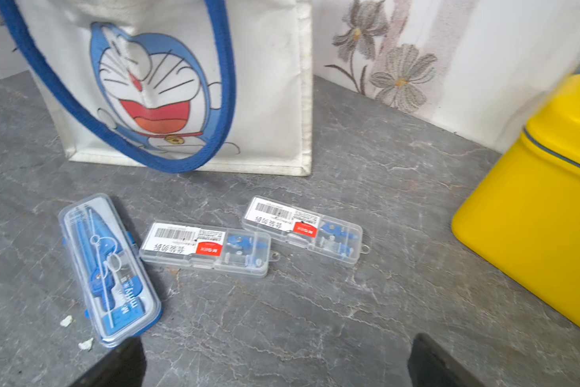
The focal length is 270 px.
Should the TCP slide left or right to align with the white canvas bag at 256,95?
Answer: left
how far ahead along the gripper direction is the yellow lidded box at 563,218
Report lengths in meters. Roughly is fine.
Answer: 0.12 m
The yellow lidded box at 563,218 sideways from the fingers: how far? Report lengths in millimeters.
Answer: right 220 mm
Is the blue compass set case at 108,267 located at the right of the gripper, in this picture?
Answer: no
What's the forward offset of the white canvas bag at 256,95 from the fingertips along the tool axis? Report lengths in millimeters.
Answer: 215 mm
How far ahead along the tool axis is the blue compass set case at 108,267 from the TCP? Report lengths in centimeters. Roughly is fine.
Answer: 14 cm
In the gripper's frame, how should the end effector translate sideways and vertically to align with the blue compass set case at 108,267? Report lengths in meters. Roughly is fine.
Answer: left 0.16 m / down 0.08 m
